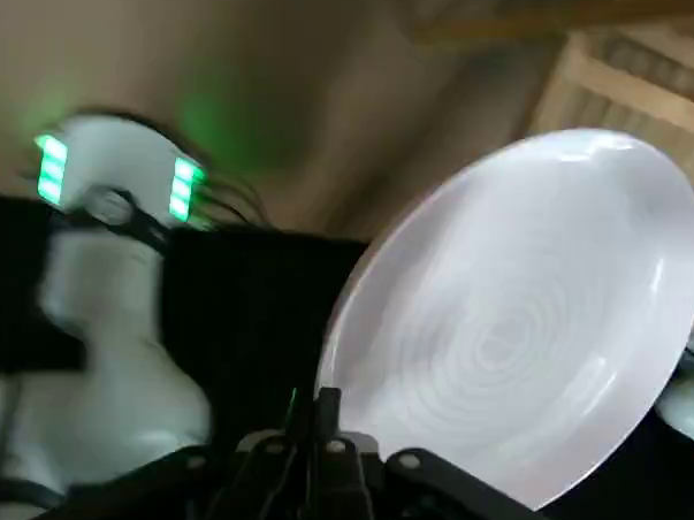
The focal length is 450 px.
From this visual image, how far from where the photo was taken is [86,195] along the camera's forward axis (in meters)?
0.482

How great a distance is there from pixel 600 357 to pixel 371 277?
116 mm

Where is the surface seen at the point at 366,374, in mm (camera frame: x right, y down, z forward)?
(7, 41, 159)

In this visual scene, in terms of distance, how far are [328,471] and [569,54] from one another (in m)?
0.292

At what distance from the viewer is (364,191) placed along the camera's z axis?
695 mm

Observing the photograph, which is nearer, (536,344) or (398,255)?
(398,255)

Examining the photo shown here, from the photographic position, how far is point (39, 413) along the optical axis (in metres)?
0.396

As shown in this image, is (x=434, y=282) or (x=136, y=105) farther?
(x=136, y=105)

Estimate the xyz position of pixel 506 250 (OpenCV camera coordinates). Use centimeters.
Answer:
(5.8, -0.3, 16.1)

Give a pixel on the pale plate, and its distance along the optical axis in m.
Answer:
(524, 316), 0.174 m

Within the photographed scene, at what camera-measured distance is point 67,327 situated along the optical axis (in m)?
0.430

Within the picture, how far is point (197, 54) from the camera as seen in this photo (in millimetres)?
443

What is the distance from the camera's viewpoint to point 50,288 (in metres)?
0.441

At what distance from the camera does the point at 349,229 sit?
2.629ft

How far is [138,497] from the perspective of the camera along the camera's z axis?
0.089m

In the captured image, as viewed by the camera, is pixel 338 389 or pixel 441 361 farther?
pixel 441 361

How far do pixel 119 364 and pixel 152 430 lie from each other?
73mm

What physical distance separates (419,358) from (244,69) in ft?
1.320
